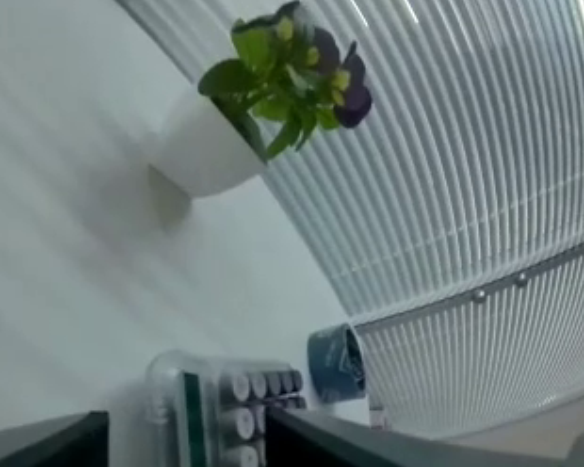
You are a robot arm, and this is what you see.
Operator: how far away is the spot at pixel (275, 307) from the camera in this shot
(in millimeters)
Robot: Looks like 294 mm.
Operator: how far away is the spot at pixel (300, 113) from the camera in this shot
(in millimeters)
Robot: Looks like 200 mm.
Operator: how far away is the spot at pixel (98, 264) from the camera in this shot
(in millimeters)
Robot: Looks like 123 mm.
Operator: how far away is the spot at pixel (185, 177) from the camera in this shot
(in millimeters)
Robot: Looks like 207 mm.
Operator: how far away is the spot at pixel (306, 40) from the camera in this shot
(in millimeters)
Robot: Looks like 172 mm.
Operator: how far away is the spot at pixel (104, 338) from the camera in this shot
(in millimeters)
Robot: Looks like 108 mm.
